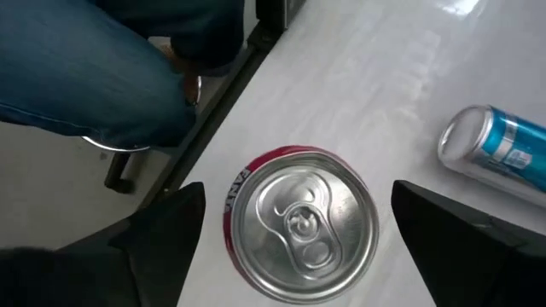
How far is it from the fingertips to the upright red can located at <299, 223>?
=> Straight-line range from the fingertips to the upright red can located at <299, 223>: 1.0 cm.
